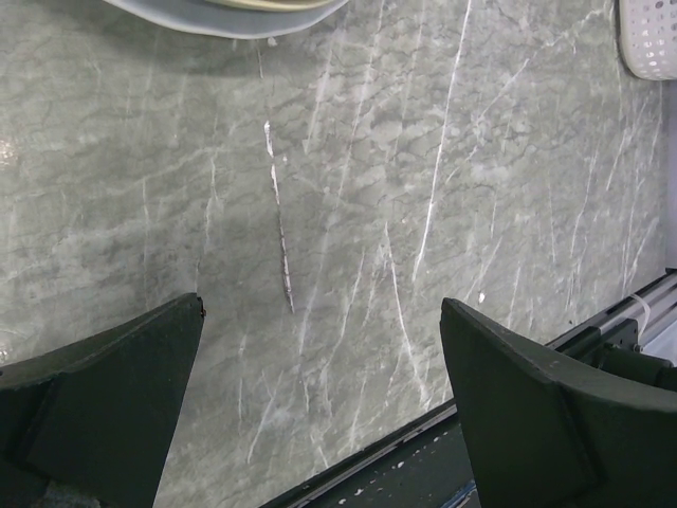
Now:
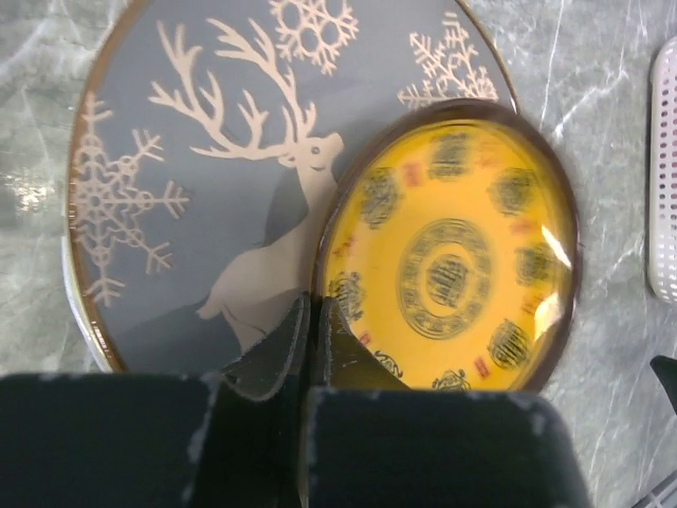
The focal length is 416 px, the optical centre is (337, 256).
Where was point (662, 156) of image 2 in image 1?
out of view
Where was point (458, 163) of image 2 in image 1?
out of view
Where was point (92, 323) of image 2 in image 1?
out of view
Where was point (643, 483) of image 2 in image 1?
[628, 280]
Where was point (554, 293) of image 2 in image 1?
out of view
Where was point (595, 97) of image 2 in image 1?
out of view
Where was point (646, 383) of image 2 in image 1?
[626, 172]
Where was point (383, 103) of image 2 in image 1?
out of view
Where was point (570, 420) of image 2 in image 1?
[546, 186]
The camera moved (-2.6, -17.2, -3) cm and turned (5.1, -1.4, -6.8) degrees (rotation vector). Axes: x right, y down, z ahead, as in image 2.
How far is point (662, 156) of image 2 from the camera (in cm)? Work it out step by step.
In image 1: out of view, so can't triangulate
Depth by eye ≈ 44.7 cm
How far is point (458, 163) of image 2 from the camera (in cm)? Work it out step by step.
In image 1: out of view, so can't triangulate
Depth by eye ≈ 17.7 cm
